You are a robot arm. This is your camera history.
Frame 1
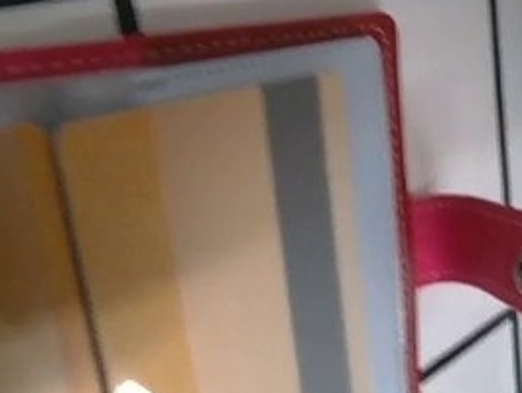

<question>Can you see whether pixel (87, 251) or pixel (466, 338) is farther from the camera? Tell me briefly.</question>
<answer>My answer is pixel (466, 338).</answer>
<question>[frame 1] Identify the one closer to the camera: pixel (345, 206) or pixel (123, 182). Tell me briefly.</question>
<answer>Pixel (123, 182), by the look of it.</answer>
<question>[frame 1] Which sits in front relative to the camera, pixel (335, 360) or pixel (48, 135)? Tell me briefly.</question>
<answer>Pixel (48, 135), I think.</answer>
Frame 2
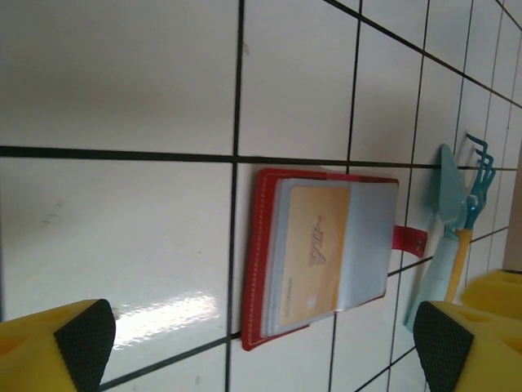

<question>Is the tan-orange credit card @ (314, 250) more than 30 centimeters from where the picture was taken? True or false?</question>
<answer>false</answer>
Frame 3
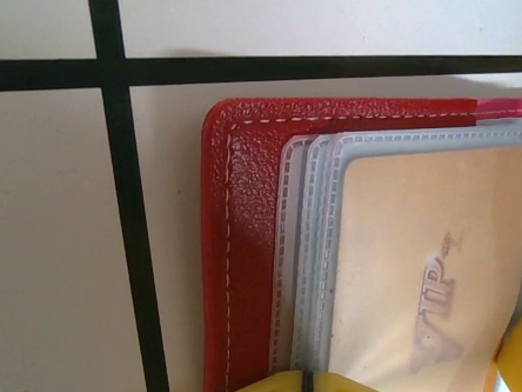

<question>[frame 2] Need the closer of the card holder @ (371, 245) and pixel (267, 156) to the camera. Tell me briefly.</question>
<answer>Pretty sure it's pixel (267, 156).</answer>
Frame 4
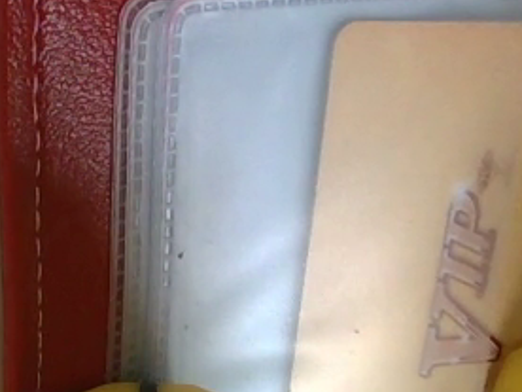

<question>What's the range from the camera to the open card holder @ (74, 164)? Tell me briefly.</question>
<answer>Roughly 7.6 centimeters.</answer>
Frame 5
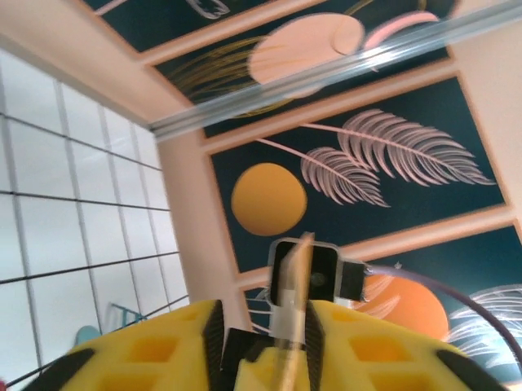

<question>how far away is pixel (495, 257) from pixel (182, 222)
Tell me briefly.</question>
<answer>I get 71.2 centimeters.</answer>
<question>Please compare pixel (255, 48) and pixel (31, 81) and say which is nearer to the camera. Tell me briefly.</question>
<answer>It's pixel (31, 81).</answer>
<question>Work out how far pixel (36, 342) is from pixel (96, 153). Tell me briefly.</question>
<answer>My estimate is 31.0 centimeters.</answer>
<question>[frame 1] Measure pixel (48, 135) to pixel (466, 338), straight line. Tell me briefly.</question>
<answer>Best guess: 12.7 centimeters.</answer>
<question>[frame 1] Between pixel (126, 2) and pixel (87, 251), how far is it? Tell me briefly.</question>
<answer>approx 4.0 centimeters</answer>
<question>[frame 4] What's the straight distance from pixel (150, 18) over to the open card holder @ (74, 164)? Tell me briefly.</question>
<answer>Somewhere around 1.7 centimeters.</answer>
